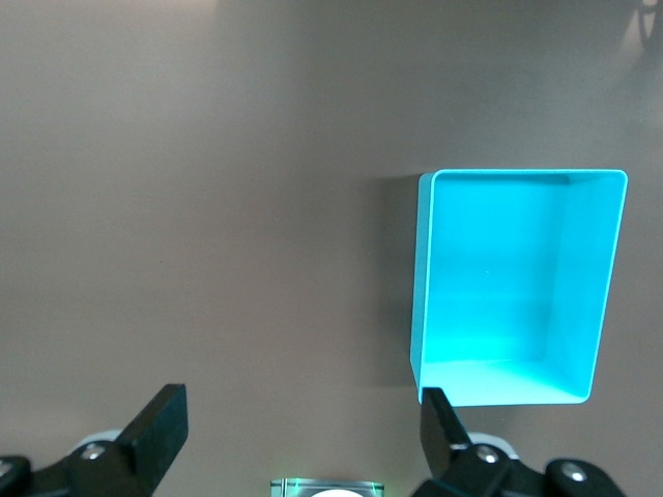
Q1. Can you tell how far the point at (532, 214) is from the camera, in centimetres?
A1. 58.6 centimetres

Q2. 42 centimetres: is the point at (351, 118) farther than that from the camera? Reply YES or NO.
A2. YES

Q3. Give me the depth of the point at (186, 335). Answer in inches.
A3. 24.1 inches

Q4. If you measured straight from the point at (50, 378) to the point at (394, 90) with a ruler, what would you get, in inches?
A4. 26.6 inches

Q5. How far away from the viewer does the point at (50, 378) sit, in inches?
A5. 24.4 inches

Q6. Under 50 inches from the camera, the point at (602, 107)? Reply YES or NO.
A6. YES

